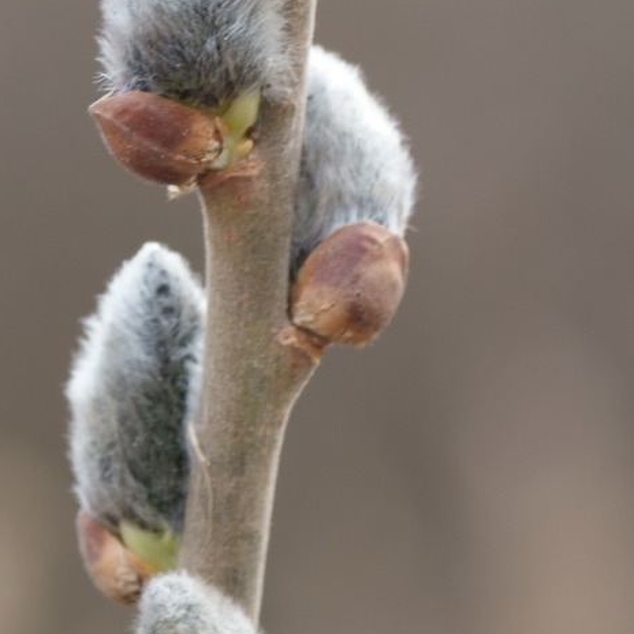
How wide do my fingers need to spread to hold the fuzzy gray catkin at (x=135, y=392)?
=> About 8 mm.
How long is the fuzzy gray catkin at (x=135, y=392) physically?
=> About 18 mm.
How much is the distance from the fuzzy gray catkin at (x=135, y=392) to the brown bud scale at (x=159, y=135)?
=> About 24 mm.
